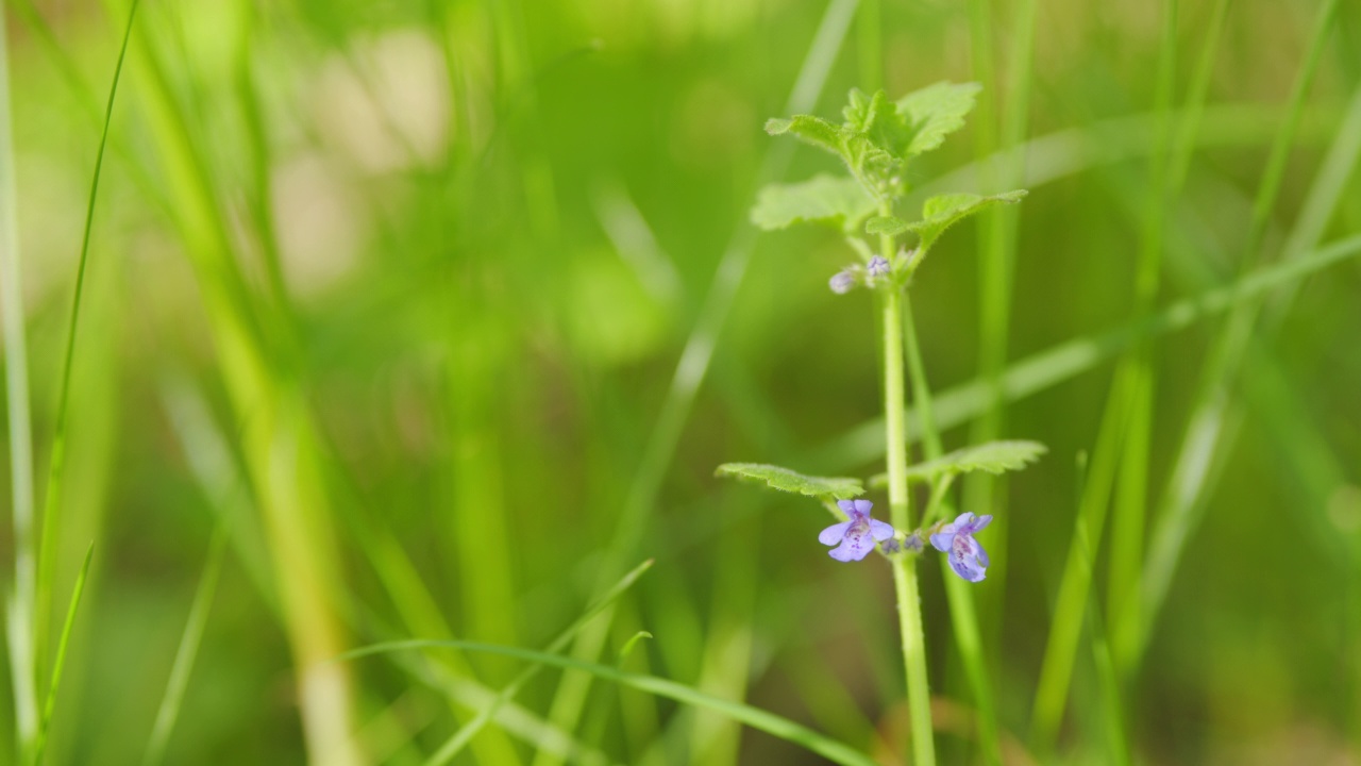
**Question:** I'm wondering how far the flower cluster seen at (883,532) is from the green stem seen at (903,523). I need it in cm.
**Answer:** 1.6

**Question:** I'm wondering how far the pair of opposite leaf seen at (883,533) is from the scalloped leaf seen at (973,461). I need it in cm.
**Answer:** 2.5

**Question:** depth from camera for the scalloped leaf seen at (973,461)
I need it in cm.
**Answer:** 22.9

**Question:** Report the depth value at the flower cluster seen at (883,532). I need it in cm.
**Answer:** 21.2

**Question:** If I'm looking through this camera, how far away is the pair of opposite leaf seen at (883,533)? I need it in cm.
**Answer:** 21.2

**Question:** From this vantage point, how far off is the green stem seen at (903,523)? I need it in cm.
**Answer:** 22.8

